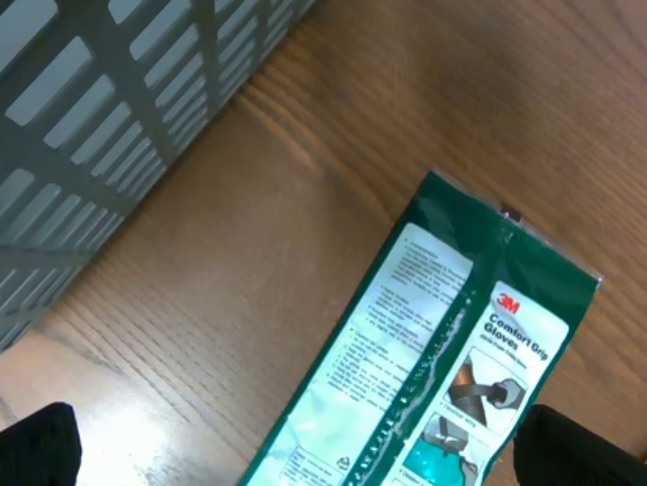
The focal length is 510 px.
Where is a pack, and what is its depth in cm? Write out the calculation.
Pixel: (392, 431)
Opposite edges: (323, 348), (497, 454)
Size in the image = √((497 - 323)² + (454 - 348)²) = 204 px
Real size ≈ 13.1 cm
Distance from the camera = focal length × real size / size in the image = 510 × 13.1 / 204 = 32.8 cm
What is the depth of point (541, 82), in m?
0.36
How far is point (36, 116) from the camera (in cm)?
13.5
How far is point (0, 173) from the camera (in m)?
0.14
